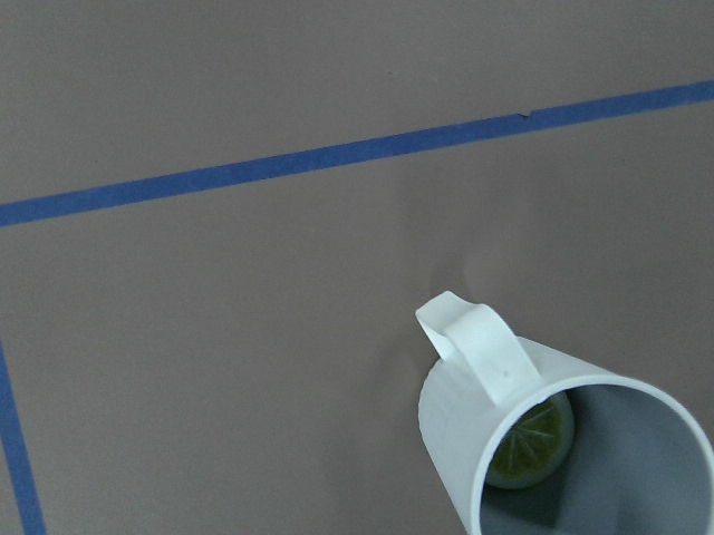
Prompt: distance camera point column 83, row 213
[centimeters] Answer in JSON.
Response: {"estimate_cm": 23.5}

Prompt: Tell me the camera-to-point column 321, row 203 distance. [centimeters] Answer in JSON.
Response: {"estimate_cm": 24.3}

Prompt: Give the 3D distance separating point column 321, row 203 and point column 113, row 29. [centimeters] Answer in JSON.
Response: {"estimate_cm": 12.1}

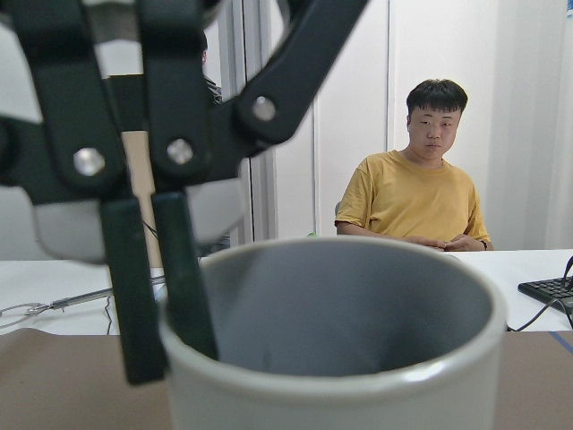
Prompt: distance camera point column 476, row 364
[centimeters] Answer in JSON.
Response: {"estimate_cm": 8.5}

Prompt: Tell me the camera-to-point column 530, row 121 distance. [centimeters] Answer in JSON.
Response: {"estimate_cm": 236.4}

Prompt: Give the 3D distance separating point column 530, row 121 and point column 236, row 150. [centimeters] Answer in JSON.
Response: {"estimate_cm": 271.6}

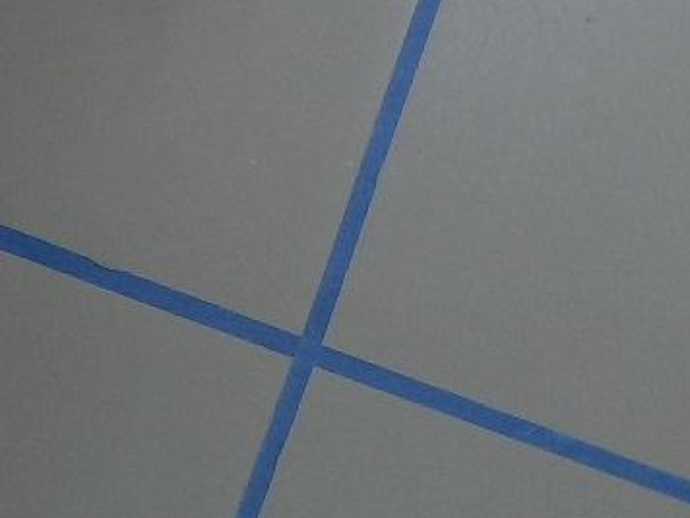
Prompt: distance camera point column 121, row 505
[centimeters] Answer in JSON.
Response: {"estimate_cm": 38.0}

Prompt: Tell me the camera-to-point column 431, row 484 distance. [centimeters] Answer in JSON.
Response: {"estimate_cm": 41.3}

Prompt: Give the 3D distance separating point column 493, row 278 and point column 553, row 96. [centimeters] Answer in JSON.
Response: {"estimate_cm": 8.8}

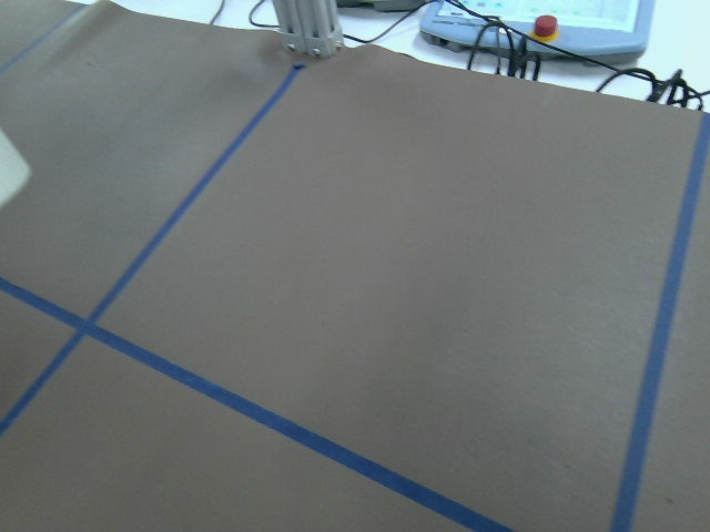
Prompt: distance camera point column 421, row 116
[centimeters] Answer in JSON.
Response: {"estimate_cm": 50.2}

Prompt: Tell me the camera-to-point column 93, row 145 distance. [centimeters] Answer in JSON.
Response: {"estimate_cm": 54.5}

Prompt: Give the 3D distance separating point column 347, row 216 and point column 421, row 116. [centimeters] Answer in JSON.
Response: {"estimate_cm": 14.0}

